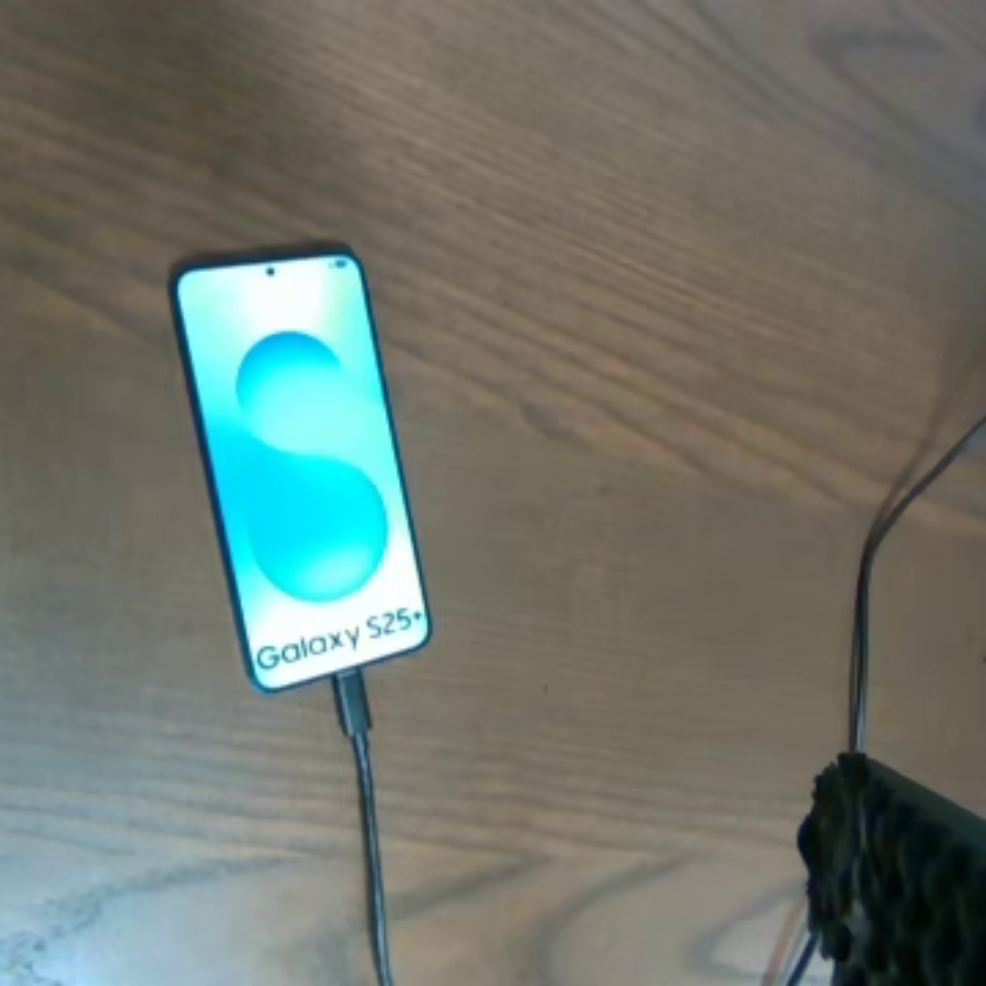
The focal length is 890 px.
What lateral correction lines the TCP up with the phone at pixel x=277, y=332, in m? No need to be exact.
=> left by 0.04 m
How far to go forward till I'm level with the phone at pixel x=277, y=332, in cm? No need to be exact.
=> about 25 cm
